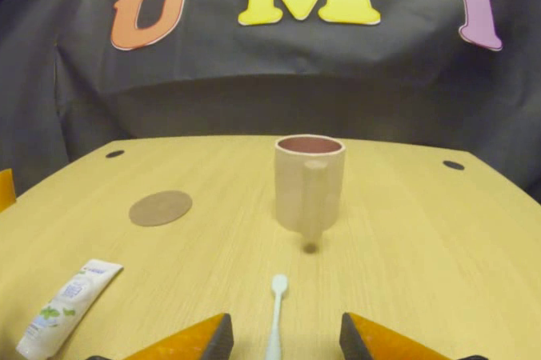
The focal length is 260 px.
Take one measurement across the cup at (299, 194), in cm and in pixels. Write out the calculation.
Physical size ≈ 7.3 cm
Opposite edges: (274, 194), (340, 194)
Size in the image = 340 - 274 = 66 px
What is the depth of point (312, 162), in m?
0.227
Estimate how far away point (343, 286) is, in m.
0.222
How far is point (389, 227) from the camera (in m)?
0.299
